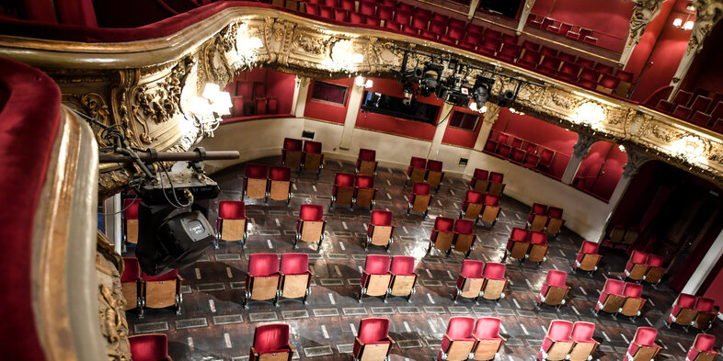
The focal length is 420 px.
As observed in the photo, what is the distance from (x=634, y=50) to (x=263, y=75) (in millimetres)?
8912

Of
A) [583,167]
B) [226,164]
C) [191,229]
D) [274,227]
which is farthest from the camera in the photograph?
[583,167]

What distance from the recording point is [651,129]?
27.0ft

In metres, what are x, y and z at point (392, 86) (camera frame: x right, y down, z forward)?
(0.80, -2.43, 10.96)

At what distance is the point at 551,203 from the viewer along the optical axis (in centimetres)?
1084

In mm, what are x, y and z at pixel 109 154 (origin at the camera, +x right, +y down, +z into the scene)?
(-1012, -103, 1696)

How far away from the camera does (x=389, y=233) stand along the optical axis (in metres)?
7.29

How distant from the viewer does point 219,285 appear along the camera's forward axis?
5733 mm

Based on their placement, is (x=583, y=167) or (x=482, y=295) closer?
(x=482, y=295)

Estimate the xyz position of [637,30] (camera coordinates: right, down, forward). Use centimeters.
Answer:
(630, -342, 966)

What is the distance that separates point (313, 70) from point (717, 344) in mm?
9010

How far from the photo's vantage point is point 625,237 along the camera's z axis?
1000 centimetres

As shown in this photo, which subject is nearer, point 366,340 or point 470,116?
point 366,340

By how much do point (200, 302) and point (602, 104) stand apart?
8.24m

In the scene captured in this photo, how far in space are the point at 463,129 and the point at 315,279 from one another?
7.02 meters

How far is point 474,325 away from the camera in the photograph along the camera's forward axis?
5624 millimetres

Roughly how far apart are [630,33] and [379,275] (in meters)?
8.73

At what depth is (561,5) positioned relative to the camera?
1109cm

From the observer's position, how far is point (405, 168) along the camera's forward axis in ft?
37.6

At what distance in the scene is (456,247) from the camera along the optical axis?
772 centimetres

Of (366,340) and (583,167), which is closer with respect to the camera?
(366,340)

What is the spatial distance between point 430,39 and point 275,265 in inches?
228

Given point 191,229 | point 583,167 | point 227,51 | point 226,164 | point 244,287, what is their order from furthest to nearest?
point 583,167 > point 226,164 > point 244,287 > point 227,51 > point 191,229
